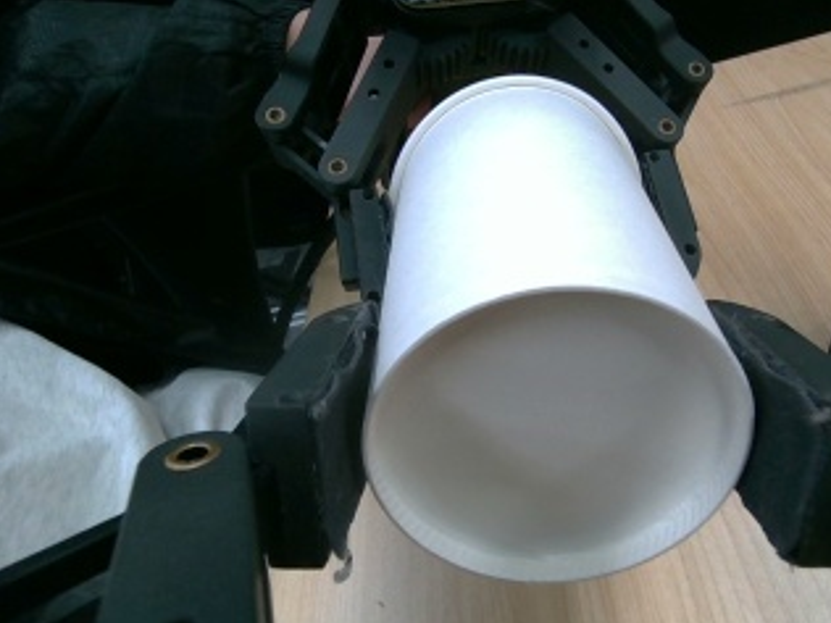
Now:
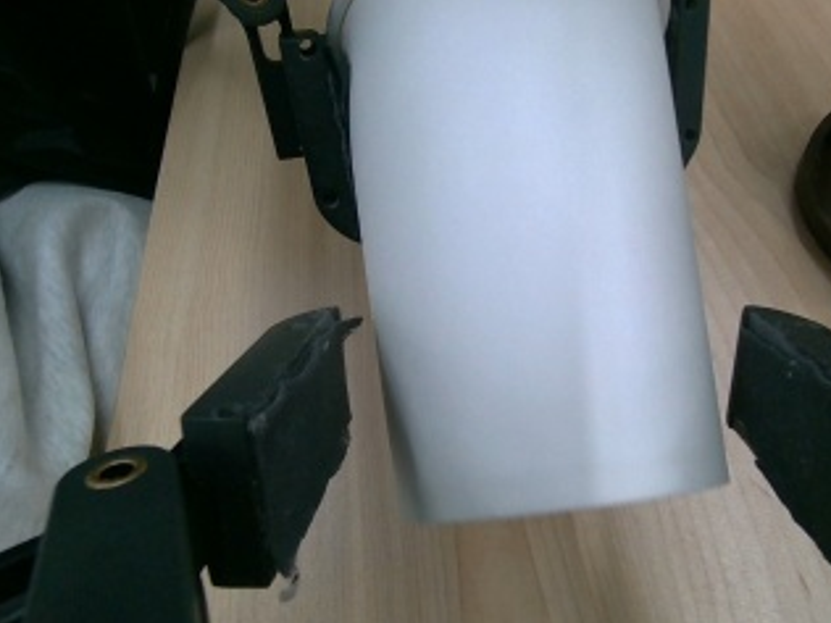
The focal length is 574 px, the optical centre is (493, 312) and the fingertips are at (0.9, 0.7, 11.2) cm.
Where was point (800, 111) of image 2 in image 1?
[827, 310]
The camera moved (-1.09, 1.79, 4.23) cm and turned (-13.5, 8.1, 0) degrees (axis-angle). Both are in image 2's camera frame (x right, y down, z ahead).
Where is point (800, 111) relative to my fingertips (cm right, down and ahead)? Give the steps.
Same point in image 1: (827, 310)
Lens distortion: small
Corrected for the turn = (827, 310) rotated by (13.5, -8.1, 0) degrees = (733, 177)
Disparity in x = 733 - 800 = -67 px
Pixels from centre = 733 - 493 = 240 px
Depth = (focal length × move right - pixels from centre × move ahead) / disparity = (574 × (-1.09) - 240 × 4.23) / (-67) = (-625.66 - 1015.2) / (-67) = -1640.86 / (-67) = 24.5 cm
Right of the camera ≈ 13.2 cm
Down from the camera ≈ -8.7 cm
From the fingertips = (right, down, depth) - fingertips = (13.2, -8.7, 24.5) - (0.9, 0.7, 11.2) = (12.3, -9.4, 13.3) cm
Would closing now pinch that exact spot? no
